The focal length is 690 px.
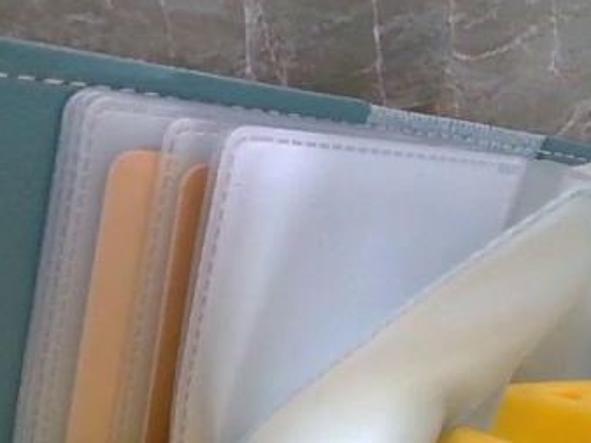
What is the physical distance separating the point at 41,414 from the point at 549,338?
102 mm

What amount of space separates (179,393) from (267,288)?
0.71 inches

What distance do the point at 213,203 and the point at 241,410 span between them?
31mm

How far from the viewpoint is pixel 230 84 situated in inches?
3.60

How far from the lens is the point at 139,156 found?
0.263 ft

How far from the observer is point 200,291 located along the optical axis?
8.6cm

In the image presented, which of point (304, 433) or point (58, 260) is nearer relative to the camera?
point (58, 260)

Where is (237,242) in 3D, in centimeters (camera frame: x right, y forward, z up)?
(-0.7, 8.7, -0.3)

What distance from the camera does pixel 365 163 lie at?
0.317 feet

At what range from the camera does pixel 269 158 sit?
8.6cm

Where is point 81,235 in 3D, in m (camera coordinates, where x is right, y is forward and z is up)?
(-0.026, 0.080, -0.002)

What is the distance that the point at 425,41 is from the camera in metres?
0.111

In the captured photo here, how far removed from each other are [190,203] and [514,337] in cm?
6.9

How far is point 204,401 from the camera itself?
9.0cm

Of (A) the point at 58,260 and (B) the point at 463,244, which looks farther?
(B) the point at 463,244

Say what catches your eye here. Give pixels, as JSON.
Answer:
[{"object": "clear sleeve", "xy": [330, 267]}]

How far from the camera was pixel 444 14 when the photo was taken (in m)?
0.111
